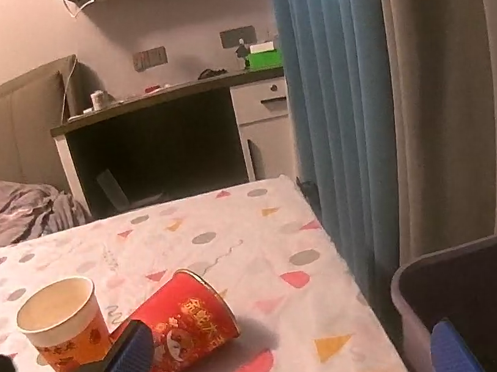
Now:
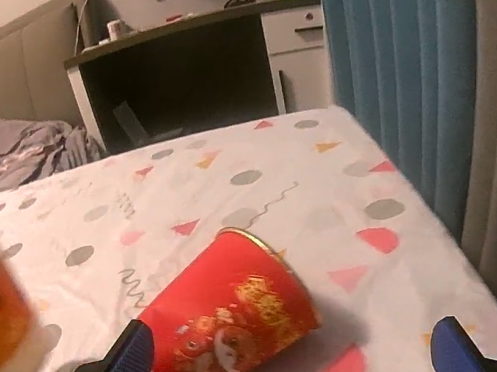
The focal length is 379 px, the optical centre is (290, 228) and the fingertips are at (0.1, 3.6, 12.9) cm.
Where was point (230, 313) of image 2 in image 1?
[176, 320]
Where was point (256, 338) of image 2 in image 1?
[193, 338]
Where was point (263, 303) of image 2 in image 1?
[198, 315]
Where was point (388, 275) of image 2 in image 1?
[298, 302]
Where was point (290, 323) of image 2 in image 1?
[217, 329]
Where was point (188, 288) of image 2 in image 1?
[151, 308]
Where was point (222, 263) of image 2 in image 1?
[174, 292]
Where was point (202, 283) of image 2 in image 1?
[160, 304]
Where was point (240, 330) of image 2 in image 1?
[182, 331]
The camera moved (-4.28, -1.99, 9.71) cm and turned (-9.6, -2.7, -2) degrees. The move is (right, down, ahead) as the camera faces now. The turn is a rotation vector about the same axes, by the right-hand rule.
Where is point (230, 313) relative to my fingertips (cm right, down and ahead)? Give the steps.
In image 1: (176, 320)
Lens distortion: too large to triangulate
Depth by eye ≈ 17.2 cm
Right of the camera ≈ -2.8 cm
Down from the camera ≈ 4.0 cm
Offset = (right, down, depth) − fingertips = (-2.8, 4.0, 17.2) − (0.1, 3.6, 12.9) = (-2.9, 0.4, 4.3) cm
Between the fingers? no
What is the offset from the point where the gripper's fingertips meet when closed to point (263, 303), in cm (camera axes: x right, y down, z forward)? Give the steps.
In image 1: (198, 315)
Lens distortion: small
Without the rotation = (198, 315) rotated by (9.6, 2.7, 2) degrees = (217, 247)
Parallax in y = 247 − 303 = -56 px
Pixels from centre = 247 − 228 = 19 px
Depth = (focal length × move down − pixels from centre × move ahead) ÷ parallax = (379 × (-1.99) − 19 × 9.71) ÷ (-56) = (-754.21 − 184.49) ÷ (-56) = -938.7 ÷ (-56) = 16.8 cm
Right of the camera = (x − centre x) × depth ÷ focal length = (263 − 290) × 16.8 ÷ 379 = -1.2 cm
Down from the camera = (y − centre y) × depth ÷ focal length = (303 − 228) × 16.8 ÷ 379 = 3.3 cm
Offset = (right, down, depth) − fingertips = (-1.2, 3.3, 16.8) − (0.1, 3.6, 12.9) = (-1.3, -0.3, 3.9) cm
Between the fingers? no
